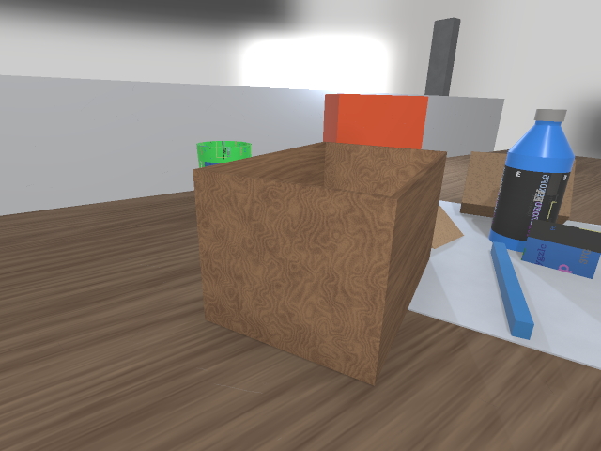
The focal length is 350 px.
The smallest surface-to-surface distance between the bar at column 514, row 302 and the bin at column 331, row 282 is 2.7 inches.
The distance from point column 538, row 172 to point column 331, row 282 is 13.1 inches.
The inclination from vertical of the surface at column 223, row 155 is 2 degrees.
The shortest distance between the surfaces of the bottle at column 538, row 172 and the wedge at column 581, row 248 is 0.7 inches.
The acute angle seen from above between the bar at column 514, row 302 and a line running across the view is 67 degrees.
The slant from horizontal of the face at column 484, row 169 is 52 degrees.
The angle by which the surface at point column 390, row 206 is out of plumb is 0 degrees.
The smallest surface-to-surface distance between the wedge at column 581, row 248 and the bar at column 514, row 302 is 0.7 inches.
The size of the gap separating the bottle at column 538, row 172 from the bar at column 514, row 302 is 0.9 inches.
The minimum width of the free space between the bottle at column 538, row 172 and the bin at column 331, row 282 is 4.5 inches.
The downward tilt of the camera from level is 20 degrees.
